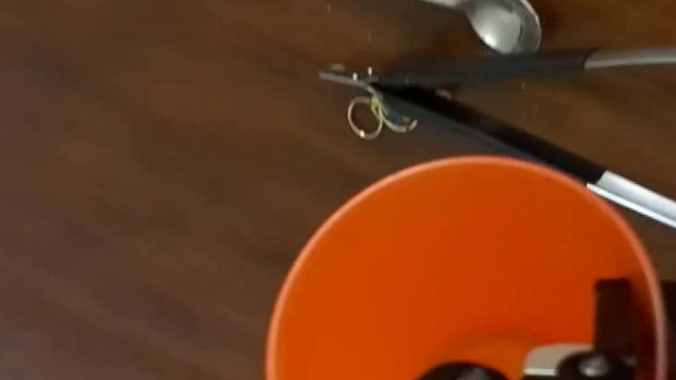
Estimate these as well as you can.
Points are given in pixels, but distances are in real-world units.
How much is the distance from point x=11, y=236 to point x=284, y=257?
Looks like 249 mm.
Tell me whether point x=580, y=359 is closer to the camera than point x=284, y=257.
Yes.
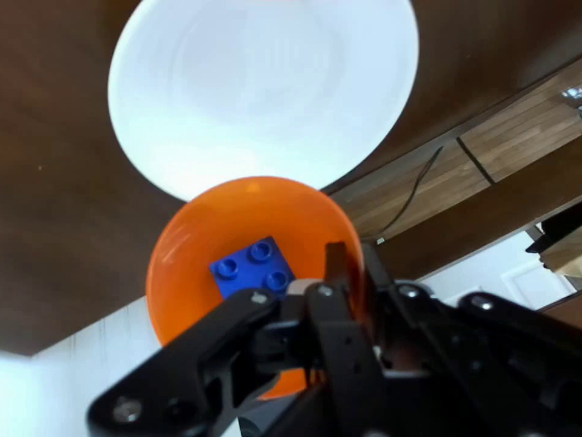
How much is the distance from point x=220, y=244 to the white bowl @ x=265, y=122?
Looks like 71 mm.
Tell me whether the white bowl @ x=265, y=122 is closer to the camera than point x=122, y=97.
No.
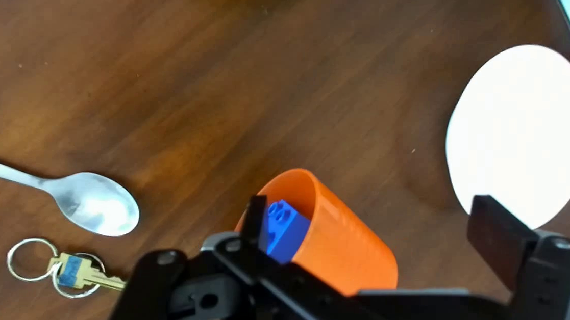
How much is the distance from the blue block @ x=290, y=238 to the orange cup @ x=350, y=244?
Looks like 33 mm.
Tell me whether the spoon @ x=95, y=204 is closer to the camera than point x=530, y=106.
Yes.
